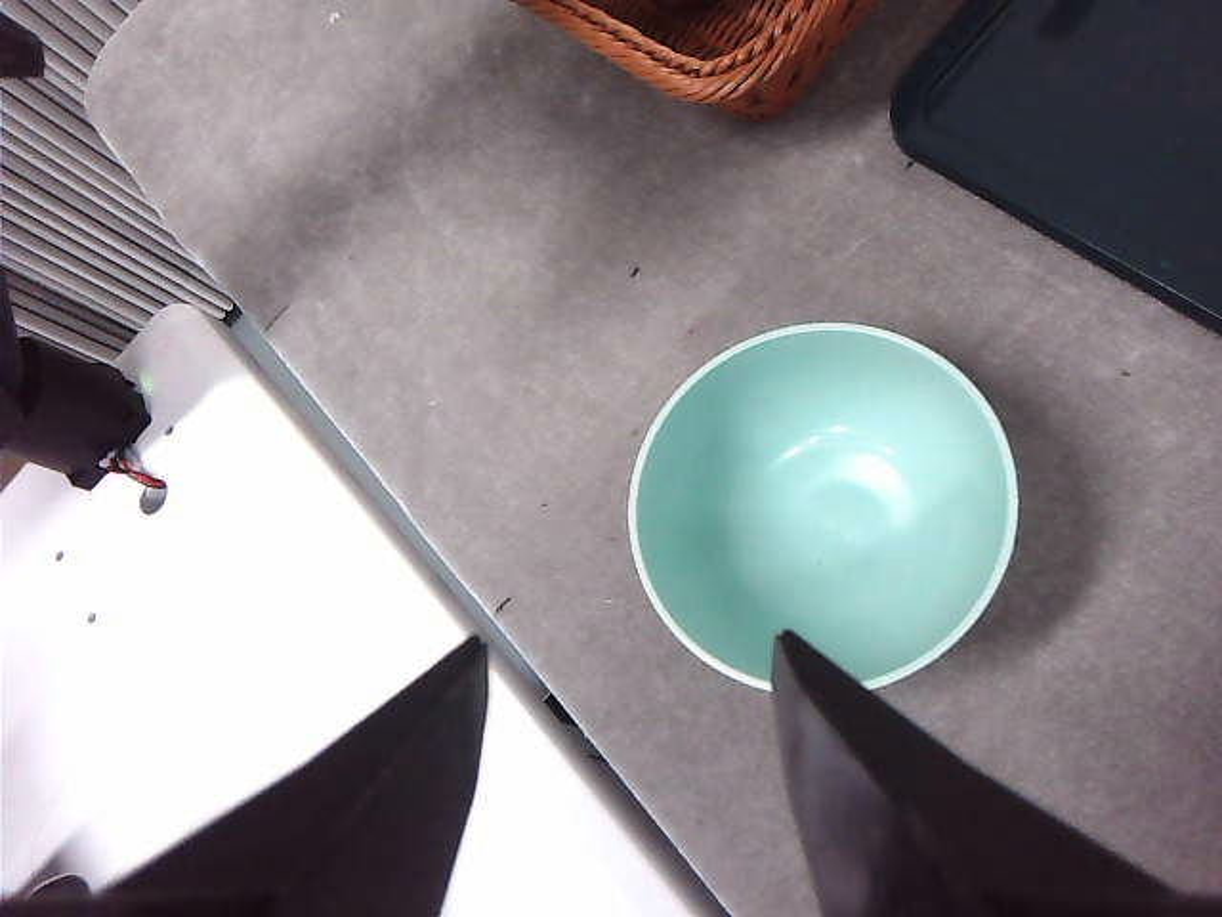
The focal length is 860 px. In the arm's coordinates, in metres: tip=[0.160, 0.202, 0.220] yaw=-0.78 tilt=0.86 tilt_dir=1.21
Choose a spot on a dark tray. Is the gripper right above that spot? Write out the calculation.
Dark tray: at (1072, 109)
Going straight down, the gripper lands at: (877, 750)
Gap right in the picture ≈ 0.097 m
Gap up in the picture ≈ 0.226 m
Picture right, in the arm's axes = (cos(yaw), sin(yaw)) = (cos(-0.78), sin(-0.78)) = (0.711, -0.703)
Picture up, in the arm's axes = (-sin(yaw), cos(yaw)) = (0.703, 0.711)
Move = gap right × picture right + gap up × picture up = 0.097 × (0.711, -0.703) + 0.226 × (0.703, 0.711) = (0.228, 0.092) m
New position = tip + move = (0.160, 0.202) + (0.228, 0.092) = (0.388, 0.294) m
Length of the move = √(0.228² + 0.092²) = 0.246 m
Lined up (within 0.02 m)? 0.246 ≥ 0.02, so no
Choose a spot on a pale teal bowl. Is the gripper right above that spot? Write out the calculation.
Pale teal bowl: at (825, 495)
Going straight down, the gripper lands at: (877, 750)
Gap right in the picture ≈ -0.009 m
Gap up in the picture ≈ 0.090 m
Picture right, in the arm's axes = (cos(yaw), sin(yaw)) = (cos(-0.78), sin(-0.78)) = (0.711, -0.703)
Picture up, in the arm's axes = (-sin(yaw), cos(yaw)) = (0.703, 0.711)
Move = gap right × picture right + gap up × picture up = -0.009 × (0.711, -0.703) + 0.090 × (0.703, 0.711) = (0.057, 0.070) m
New position = tip + move = (0.160, 0.202) + (0.057, 0.070) = (0.217, 0.272) m
Length of the move = √(0.057² + 0.070²) = 0.090 m
Lined up (within 0.02 m)? 0.090 ≥ 0.02, so no
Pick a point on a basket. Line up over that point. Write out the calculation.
Basket: at (739, 56)
Going straight down, the gripper lands at: (877, 750)
Gap right in the picture ≈ -0.012 m
Gap up in the picture ≈ 0.238 m
Picture right, in the arm's axes = (cos(yaw), sin(yaw)) = (cos(-0.78), sin(-0.78)) = (0.711, -0.703)
Picture up, in the arm's axes = (-sin(yaw), cos(yaw)) = (0.703, 0.711)
Move = gap right × picture right + gap up × picture up = -0.012 × (0.711, -0.703) + 0.238 × (0.703, 0.711) = (0.159, 0.178) m
New position = tip + move = (0.160, 0.202) + (0.159, 0.178) = (0.319, 0.380) m
Length of the move = √(0.159² + 0.178²) = 0.239 m
Lined up to begin with (within 0.02 m)? 0.239 ≥ 0.02, so no
